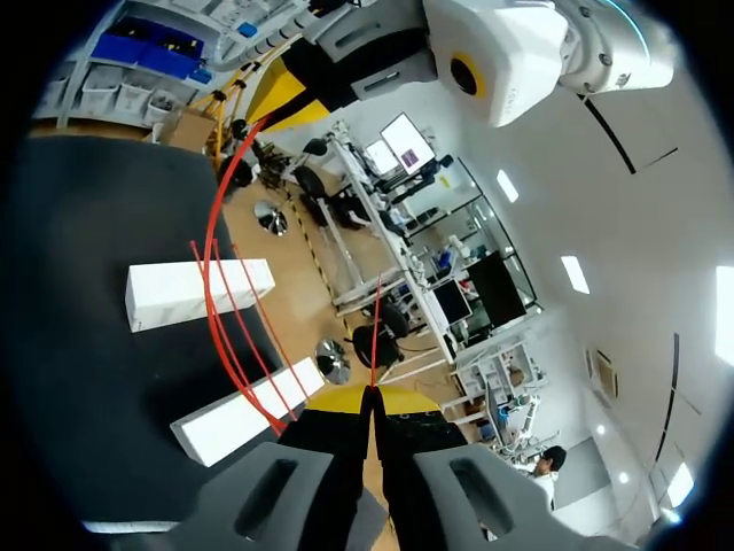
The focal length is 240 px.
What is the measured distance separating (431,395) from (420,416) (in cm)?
339.9

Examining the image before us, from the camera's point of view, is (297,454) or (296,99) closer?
(297,454)

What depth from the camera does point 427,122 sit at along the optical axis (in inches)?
134.75

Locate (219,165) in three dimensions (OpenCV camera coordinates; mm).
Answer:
(-1202, -898, 1462)

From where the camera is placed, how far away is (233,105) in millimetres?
1561

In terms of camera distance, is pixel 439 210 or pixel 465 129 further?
pixel 439 210

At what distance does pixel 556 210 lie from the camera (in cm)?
238.2

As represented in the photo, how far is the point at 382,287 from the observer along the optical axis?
1.95m

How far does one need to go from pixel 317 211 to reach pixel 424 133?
104.72 inches

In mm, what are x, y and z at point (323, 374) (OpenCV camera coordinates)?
(-352, 677, 1626)

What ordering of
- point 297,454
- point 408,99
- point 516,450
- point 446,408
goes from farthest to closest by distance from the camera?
point 446,408
point 408,99
point 516,450
point 297,454

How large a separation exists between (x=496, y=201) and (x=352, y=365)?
16.072 feet

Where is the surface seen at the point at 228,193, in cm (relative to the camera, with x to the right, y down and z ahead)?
(-108.6, -65.6, 150.5)

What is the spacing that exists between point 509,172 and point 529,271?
105.96 inches

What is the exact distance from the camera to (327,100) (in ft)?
0.39

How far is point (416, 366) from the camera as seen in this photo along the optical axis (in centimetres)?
304.7

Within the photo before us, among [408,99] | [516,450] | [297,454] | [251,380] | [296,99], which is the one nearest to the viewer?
[297,454]

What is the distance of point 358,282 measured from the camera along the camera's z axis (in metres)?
2.60

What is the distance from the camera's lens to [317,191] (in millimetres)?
1745

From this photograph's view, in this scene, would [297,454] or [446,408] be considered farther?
[446,408]

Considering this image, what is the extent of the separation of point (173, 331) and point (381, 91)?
45.3 centimetres

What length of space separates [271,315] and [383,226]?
107.7 centimetres

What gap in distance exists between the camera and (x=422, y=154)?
6.742ft
